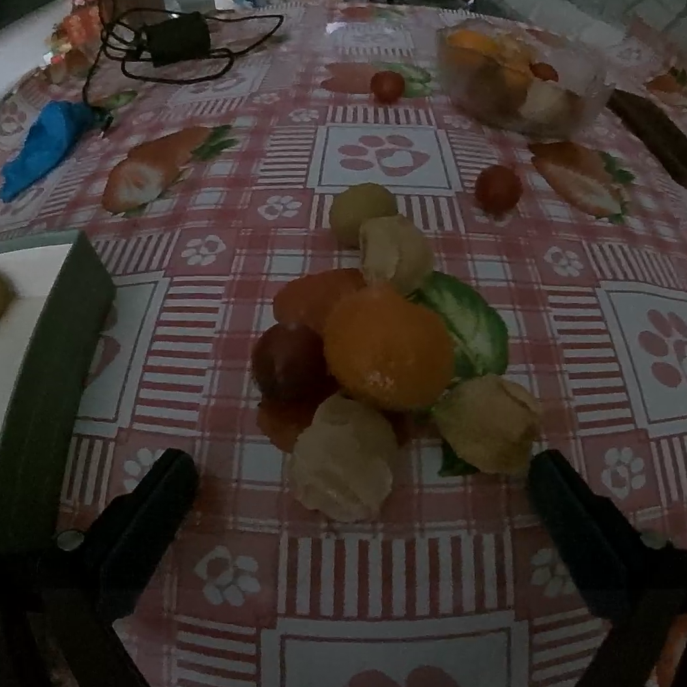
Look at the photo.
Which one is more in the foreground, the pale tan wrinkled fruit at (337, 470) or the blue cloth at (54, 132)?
The pale tan wrinkled fruit sits closer.
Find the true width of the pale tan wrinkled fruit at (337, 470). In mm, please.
About 26 mm, judging by the image.
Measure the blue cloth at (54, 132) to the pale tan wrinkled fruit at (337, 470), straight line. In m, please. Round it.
About 0.32 m, straight-line.
